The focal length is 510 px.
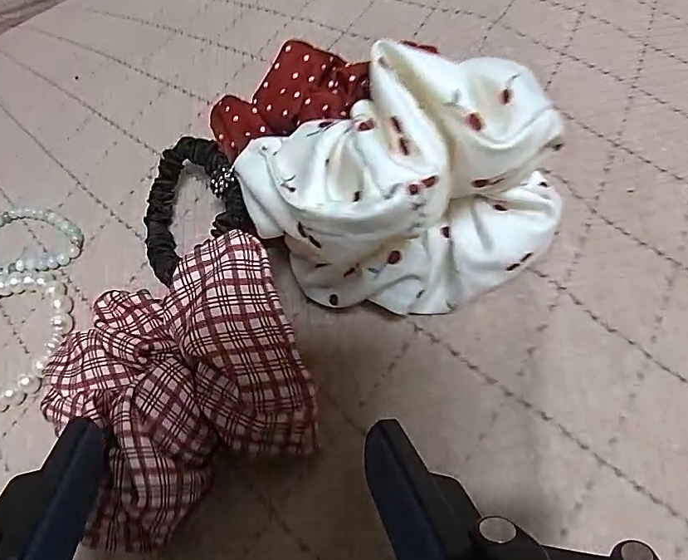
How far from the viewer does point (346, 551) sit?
12.0 centimetres

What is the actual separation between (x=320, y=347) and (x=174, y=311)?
45 mm

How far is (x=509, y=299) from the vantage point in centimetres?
14.7

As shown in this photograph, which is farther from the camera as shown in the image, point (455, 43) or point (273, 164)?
point (455, 43)

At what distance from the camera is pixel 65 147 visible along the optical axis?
23.3cm

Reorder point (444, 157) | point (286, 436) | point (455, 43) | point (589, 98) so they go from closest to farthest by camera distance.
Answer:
point (444, 157)
point (286, 436)
point (589, 98)
point (455, 43)

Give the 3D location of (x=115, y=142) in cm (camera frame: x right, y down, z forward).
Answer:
(-10.9, -6.8, 22.4)

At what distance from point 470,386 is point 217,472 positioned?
0.076 meters

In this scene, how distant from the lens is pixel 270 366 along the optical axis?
12.5cm

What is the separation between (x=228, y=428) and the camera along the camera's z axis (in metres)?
0.122

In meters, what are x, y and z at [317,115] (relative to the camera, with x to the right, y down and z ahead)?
(-0.007, -0.053, 0.158)

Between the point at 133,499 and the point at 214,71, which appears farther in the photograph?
the point at 214,71

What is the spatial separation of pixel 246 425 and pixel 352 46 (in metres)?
0.175

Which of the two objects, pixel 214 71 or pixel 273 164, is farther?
pixel 214 71

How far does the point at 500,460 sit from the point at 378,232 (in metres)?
0.071

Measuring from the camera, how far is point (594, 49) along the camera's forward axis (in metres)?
0.188

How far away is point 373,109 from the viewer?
101 mm

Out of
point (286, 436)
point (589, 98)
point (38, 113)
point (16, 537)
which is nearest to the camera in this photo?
point (16, 537)

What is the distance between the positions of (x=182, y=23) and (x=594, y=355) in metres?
0.274

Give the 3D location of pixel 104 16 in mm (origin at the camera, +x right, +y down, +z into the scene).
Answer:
(-166, -198, 309)

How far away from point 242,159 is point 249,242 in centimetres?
2.6

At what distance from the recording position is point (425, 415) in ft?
0.447

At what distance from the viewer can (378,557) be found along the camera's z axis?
11.8 centimetres
